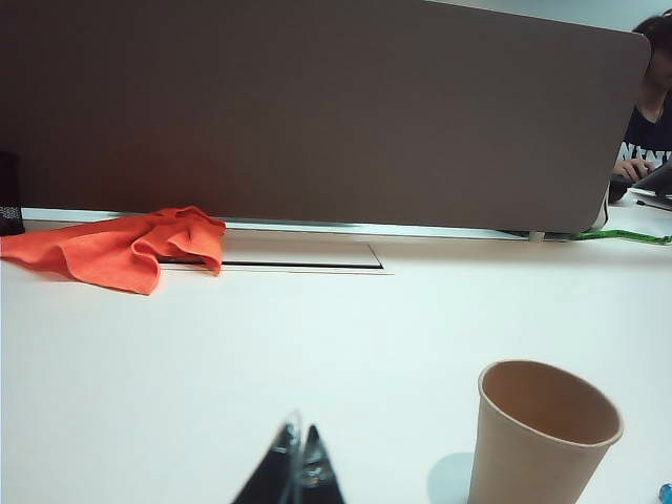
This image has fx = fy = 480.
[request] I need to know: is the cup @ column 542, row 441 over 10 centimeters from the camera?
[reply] yes
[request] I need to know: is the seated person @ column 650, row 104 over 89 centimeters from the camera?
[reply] yes
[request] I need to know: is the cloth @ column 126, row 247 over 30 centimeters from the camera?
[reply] yes
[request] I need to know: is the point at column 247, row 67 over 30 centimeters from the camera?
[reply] yes
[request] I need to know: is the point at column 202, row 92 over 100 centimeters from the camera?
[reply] no
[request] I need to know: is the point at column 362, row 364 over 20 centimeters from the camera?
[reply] yes
